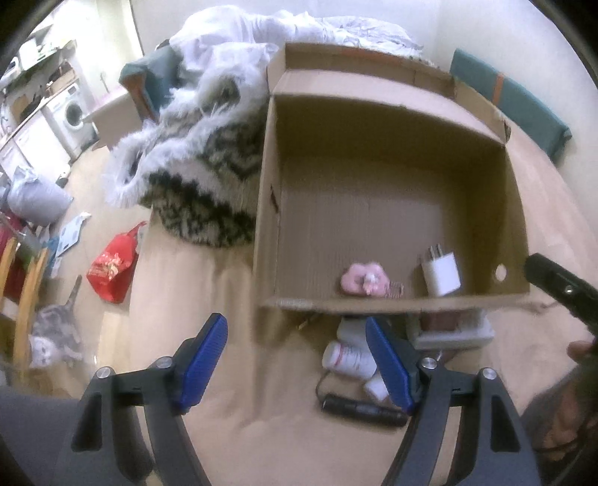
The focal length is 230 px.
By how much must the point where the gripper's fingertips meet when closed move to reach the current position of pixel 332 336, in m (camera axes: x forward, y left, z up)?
(0.087, -0.035, -0.047)

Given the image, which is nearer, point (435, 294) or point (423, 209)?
point (435, 294)

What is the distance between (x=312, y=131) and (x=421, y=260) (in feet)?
0.635

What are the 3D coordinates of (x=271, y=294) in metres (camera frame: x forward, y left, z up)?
(0.213, 0.024, -0.037)

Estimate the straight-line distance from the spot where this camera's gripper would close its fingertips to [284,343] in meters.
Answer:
0.101

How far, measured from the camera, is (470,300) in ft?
0.552

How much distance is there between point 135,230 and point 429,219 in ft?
3.358

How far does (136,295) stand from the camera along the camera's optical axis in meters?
0.243

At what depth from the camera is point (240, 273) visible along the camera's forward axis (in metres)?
0.253

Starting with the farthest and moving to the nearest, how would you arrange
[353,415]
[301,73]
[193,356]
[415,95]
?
1. [301,73]
2. [415,95]
3. [353,415]
4. [193,356]

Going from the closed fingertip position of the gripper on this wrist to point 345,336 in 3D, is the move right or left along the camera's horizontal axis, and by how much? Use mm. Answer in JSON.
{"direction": "right", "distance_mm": 46}

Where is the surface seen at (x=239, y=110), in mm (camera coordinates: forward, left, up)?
(222, 66, 166)

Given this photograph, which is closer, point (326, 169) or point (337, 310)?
point (337, 310)

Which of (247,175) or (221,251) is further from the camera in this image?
(221,251)

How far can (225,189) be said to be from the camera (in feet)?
0.775

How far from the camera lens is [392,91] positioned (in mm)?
203

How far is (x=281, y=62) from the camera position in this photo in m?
0.223

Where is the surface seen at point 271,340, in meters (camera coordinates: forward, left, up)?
(0.217, 0.026, -0.085)

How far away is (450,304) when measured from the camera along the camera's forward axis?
0.156 m

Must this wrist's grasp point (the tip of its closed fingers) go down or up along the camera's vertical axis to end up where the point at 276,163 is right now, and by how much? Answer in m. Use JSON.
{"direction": "up", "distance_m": 0.124}

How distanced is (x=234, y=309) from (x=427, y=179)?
0.294 metres

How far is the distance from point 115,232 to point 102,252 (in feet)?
0.603

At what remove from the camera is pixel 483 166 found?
0.216m

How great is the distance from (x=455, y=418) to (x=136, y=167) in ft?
1.828

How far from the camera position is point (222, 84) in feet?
0.704

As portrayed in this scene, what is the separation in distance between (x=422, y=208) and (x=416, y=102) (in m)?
0.133

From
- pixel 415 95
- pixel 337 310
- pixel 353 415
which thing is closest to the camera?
pixel 337 310
